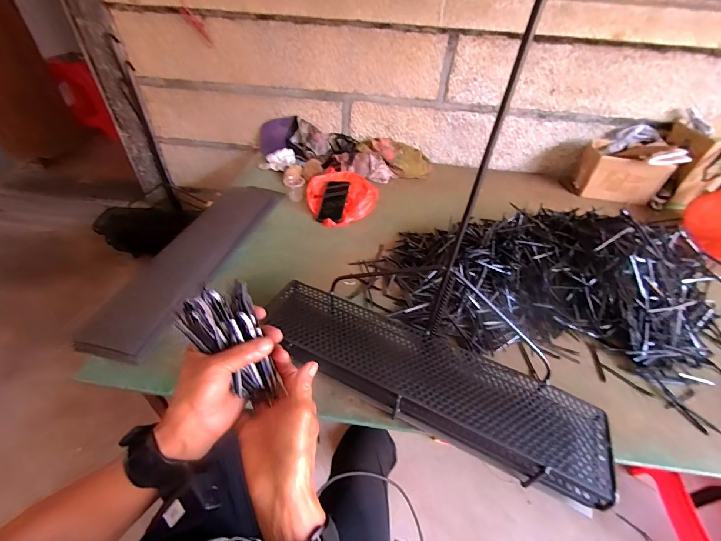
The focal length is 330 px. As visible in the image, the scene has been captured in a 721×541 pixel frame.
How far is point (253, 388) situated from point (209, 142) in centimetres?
125.7

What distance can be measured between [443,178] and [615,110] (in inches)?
23.58

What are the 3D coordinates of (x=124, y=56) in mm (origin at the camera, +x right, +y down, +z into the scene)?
(-769, -698, 1092)

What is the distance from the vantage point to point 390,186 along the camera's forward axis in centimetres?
114.4

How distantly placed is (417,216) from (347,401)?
0.61 meters

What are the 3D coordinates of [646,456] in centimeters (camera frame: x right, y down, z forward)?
(46.8, 30.4, 54.9)

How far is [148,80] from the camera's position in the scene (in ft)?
3.83

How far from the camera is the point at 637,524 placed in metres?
0.93

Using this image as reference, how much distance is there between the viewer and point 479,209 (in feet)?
3.55

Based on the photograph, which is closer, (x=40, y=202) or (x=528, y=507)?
(x=528, y=507)

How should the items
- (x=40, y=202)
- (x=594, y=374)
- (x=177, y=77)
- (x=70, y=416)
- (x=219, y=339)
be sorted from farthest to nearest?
(x=40, y=202), (x=177, y=77), (x=70, y=416), (x=594, y=374), (x=219, y=339)

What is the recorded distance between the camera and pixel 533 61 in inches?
41.67

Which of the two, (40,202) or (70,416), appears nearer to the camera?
(70,416)

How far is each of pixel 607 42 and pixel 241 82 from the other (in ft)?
3.78

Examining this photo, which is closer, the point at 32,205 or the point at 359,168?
the point at 359,168

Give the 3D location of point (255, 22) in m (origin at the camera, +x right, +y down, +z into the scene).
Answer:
(-0.326, -0.770, 1.040)

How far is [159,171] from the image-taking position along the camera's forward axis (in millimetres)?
1394

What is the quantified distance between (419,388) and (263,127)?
43.57 inches

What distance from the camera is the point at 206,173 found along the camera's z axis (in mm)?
1385

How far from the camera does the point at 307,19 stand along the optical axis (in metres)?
1.03

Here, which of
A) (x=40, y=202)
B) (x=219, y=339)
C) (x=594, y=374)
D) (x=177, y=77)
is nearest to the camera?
(x=219, y=339)

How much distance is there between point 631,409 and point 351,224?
2.426ft

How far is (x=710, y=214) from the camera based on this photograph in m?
0.96
